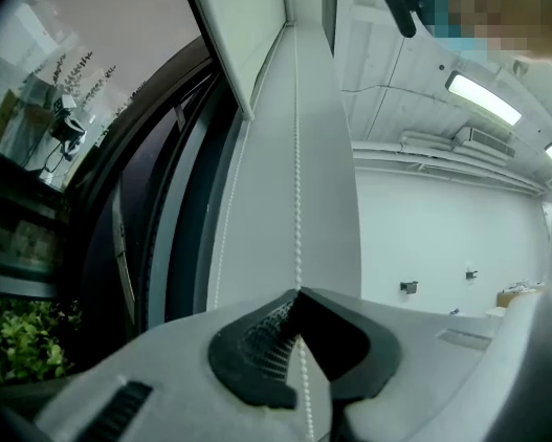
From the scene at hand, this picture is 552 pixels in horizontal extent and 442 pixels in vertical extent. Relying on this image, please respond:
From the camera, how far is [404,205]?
1.545 m

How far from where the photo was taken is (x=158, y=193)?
0.200 metres

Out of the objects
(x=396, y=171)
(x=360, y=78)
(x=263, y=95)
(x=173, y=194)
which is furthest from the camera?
(x=396, y=171)

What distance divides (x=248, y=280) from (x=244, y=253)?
40mm

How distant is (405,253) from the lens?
1.420 m

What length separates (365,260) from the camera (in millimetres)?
1495

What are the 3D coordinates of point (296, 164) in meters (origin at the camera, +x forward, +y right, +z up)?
(0.263, 0.036, 0.098)

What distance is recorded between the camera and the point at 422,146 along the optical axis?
1.220 m

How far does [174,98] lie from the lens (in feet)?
0.947

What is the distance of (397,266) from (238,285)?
186.0cm

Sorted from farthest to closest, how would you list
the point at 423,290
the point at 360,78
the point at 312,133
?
the point at 423,290, the point at 360,78, the point at 312,133

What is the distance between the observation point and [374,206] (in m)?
1.615

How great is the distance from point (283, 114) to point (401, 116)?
1.813 metres

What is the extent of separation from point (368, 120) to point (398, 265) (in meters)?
1.647

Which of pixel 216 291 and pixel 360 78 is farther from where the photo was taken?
pixel 360 78

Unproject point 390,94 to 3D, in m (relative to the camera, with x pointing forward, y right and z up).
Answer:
(1.015, 1.055, 1.203)

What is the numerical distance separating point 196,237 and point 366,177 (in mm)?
2003

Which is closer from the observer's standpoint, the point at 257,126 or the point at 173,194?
the point at 173,194

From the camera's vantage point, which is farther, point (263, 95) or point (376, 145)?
point (376, 145)

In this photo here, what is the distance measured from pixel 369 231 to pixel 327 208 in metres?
1.632

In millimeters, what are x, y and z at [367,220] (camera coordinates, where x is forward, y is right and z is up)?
(1593, 1014, 2)

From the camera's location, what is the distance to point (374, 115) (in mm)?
1294

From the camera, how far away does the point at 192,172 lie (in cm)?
25.8
